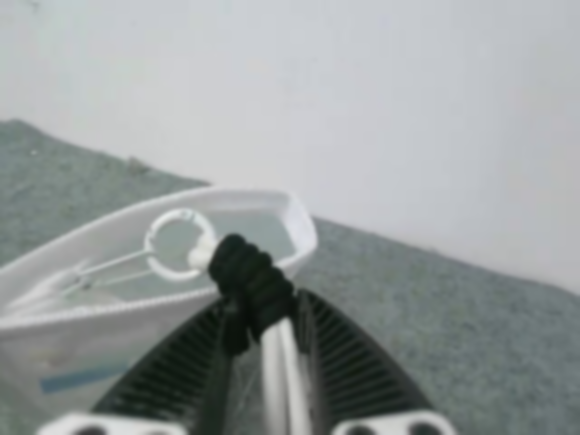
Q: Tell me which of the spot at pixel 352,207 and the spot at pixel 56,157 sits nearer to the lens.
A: the spot at pixel 352,207
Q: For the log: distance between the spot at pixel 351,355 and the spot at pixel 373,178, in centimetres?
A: ~38.9 cm
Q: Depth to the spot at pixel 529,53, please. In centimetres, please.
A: ~35.6 cm
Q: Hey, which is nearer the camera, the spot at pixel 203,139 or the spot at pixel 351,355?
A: the spot at pixel 351,355
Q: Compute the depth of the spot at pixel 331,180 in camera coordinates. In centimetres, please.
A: ~49.1 cm
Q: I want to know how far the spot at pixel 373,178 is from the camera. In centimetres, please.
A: ~47.1 cm
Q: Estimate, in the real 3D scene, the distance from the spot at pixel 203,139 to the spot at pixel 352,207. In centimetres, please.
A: ~20.9 cm
